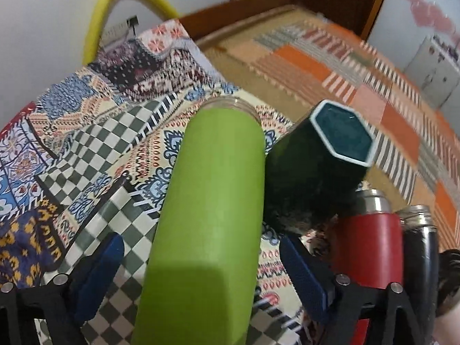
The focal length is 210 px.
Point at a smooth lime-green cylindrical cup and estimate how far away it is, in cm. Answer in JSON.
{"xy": [196, 298], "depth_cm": 8.3}
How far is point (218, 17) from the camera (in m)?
0.54
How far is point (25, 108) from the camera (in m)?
0.29
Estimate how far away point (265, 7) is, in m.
0.66
